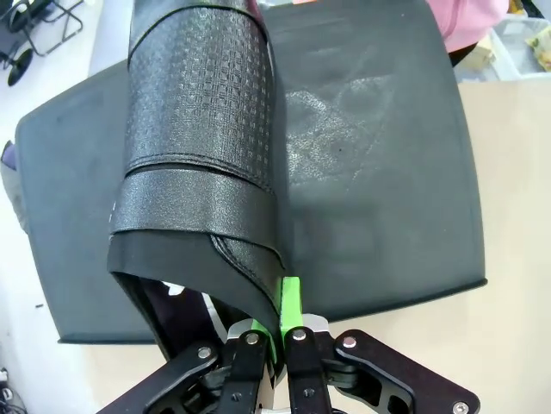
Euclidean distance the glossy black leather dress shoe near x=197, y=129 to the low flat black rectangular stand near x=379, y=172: 0.155 metres
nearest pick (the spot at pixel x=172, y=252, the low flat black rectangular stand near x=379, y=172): The spot at pixel x=172, y=252
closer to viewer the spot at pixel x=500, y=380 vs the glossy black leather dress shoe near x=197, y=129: The glossy black leather dress shoe near x=197, y=129
